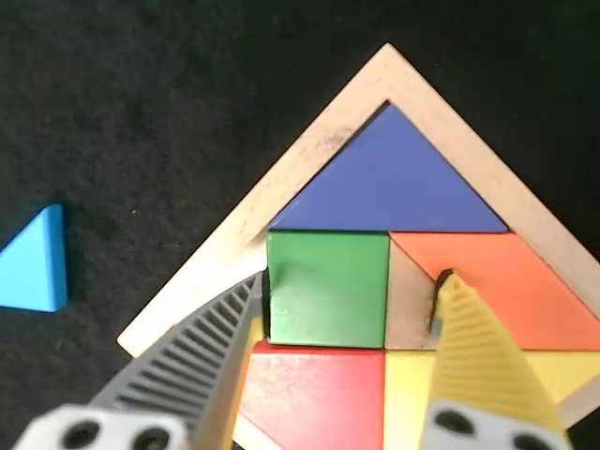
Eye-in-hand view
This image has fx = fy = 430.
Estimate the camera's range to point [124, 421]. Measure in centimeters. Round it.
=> 7 cm
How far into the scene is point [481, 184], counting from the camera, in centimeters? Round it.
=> 11 cm
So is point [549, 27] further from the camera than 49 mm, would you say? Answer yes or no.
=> yes
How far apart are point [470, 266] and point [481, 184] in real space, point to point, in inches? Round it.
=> 1 in
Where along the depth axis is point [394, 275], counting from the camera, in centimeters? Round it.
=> 12 cm
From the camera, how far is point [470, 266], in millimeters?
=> 118 mm
